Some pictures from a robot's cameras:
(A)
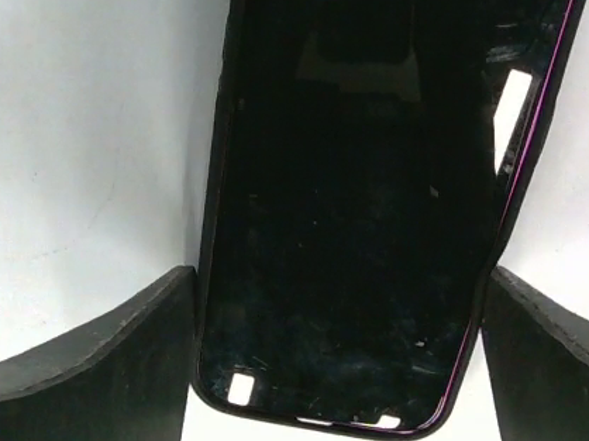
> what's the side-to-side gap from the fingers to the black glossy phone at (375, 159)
Right: 0.9 cm
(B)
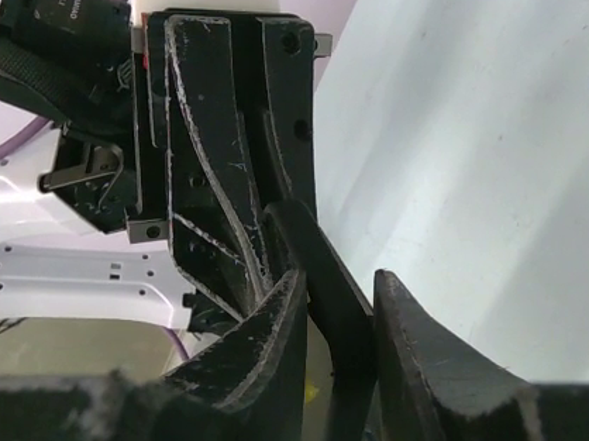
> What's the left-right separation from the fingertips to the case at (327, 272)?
Left: 0.4 cm
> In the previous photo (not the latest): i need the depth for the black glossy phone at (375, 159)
About 13.7 cm
